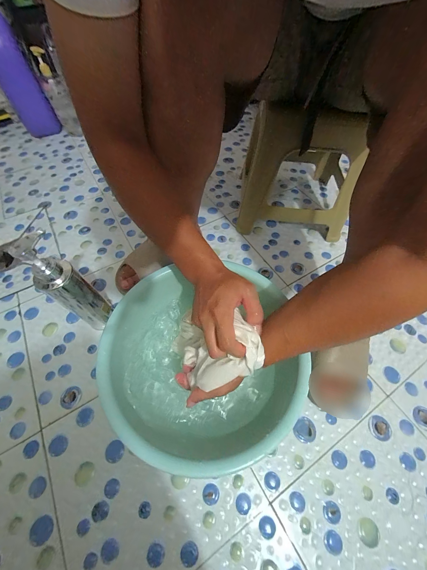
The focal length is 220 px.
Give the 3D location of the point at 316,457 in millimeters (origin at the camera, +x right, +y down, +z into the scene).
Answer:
(182, 306, 394)

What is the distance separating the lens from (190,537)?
1.115ft

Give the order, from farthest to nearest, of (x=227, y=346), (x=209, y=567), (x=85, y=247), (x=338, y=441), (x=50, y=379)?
(x=85, y=247)
(x=50, y=379)
(x=338, y=441)
(x=209, y=567)
(x=227, y=346)

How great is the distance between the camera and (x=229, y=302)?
0.28 metres

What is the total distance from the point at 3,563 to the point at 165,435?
0.948 ft

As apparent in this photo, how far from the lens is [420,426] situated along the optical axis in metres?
0.42

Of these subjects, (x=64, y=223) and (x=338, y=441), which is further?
(x=64, y=223)

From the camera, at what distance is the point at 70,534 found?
34.2 centimetres

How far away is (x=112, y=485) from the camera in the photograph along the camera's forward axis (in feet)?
1.23

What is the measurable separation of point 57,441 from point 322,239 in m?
0.78

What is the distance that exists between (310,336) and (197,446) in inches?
10.13

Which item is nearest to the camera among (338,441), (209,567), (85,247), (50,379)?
(209,567)

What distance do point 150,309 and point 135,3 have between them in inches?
15.85

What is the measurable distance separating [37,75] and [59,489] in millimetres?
1263

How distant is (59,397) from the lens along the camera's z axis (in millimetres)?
438

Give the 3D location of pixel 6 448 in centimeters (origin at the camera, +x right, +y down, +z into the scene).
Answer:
(-37.2, 29.4, 39.8)

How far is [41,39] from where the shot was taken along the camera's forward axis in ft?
2.58

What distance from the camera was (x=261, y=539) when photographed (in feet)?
1.12

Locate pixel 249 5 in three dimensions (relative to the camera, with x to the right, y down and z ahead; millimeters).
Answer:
(38, -297, 236)

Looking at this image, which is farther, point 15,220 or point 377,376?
point 15,220

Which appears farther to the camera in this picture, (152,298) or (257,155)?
(257,155)

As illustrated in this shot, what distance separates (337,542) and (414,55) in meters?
0.62

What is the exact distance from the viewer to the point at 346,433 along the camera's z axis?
16.20 inches
